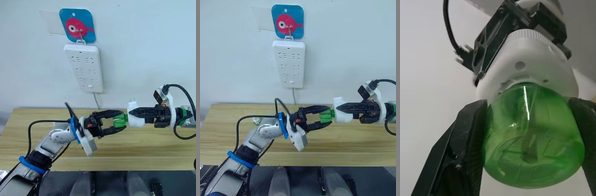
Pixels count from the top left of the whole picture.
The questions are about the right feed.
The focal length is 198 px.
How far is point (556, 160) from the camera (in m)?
0.08
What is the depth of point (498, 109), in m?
0.09
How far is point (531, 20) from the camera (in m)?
0.15
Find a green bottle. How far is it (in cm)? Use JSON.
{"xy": [532, 137], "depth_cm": 7.4}
